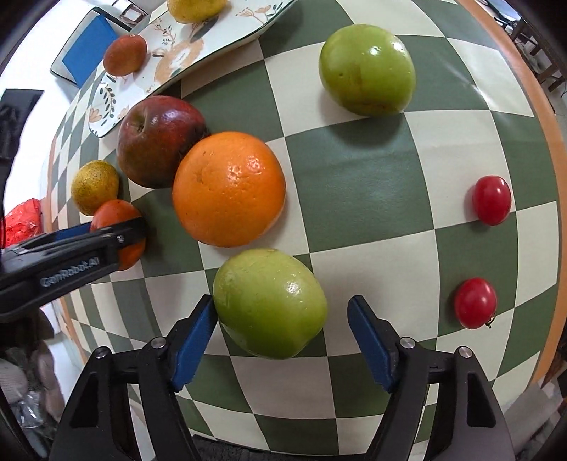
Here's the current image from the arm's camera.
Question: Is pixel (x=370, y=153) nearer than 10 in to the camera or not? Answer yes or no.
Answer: Yes.

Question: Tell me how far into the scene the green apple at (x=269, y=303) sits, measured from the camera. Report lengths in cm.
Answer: Around 9.2 cm.

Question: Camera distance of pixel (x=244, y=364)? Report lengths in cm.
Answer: Around 15.8 cm.

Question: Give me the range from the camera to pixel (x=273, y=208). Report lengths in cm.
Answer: Around 10.4 cm.

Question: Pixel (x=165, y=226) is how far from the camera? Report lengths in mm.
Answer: Around 165 mm.

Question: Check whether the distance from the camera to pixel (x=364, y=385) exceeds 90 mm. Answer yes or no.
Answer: Yes.

